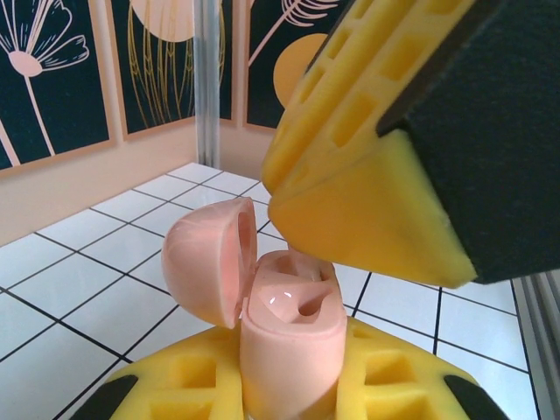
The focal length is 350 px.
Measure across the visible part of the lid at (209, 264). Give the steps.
True span ≈ 2.7 cm
Endpoints: (209, 206), (209, 322)
Span in pixels = 322 − 206 = 116 px
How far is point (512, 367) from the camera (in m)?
0.39
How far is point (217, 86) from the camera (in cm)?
81.2
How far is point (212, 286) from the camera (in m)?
0.07
